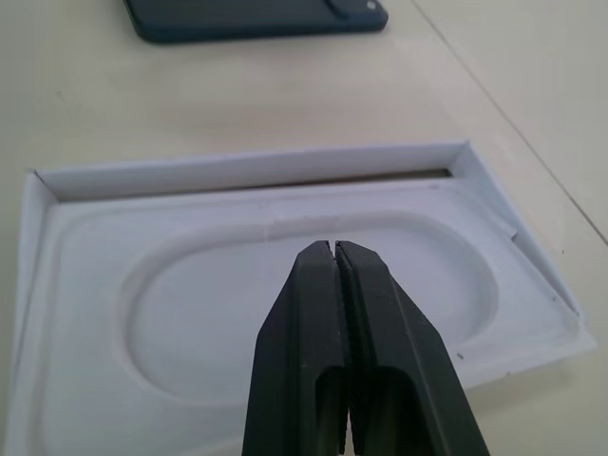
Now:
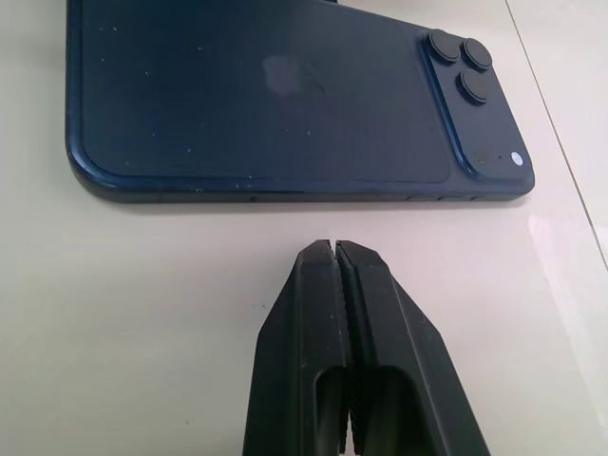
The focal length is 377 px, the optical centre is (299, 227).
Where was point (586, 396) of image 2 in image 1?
[453, 127]
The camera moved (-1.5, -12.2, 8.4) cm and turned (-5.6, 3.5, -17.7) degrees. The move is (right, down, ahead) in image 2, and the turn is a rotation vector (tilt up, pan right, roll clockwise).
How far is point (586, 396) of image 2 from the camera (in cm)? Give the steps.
Same point in image 1: (453, 127)
Lens distortion: small
Without the rotation = (453, 127) rotated by (5.6, -3.5, 17.7) degrees = (459, 139)
Shift in y = 139 - 396 = -257 px
Pixels from centre = 139 - 227 = -88 px
Depth = (focal length * move down - pixels from centre * move ahead) / shift = (377 * (-12.2) - (-88) * 8.4) / (-257) = (-4599.4 - (-739.2)) / (-257) = -3860.2 / (-257) = 15.0 cm
